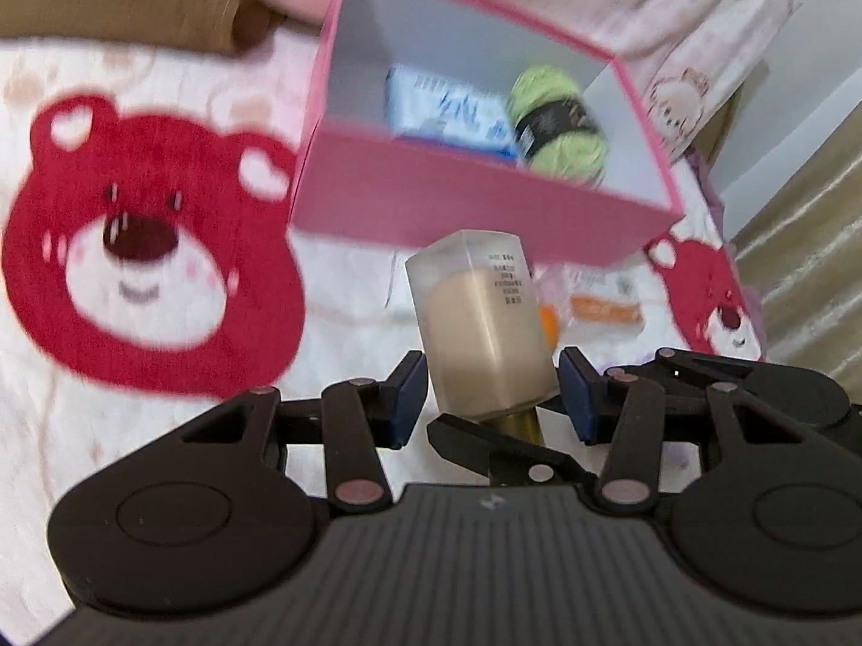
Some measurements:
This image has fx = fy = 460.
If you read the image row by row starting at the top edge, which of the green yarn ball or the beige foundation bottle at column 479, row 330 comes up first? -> The green yarn ball.
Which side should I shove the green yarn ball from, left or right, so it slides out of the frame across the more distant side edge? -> Right.
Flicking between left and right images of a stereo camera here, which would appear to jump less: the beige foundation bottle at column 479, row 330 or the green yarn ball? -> The green yarn ball.
